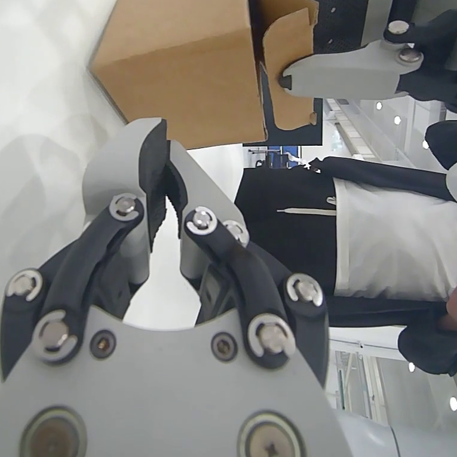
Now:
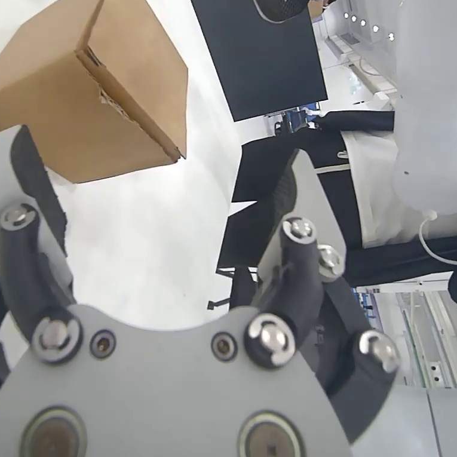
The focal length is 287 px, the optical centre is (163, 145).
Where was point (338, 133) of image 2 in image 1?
[331, 179]
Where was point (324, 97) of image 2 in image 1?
[319, 142]
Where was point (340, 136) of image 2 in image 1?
[332, 182]
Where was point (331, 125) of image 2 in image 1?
[327, 170]
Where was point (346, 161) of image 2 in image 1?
[333, 207]
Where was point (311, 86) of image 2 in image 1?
[308, 130]
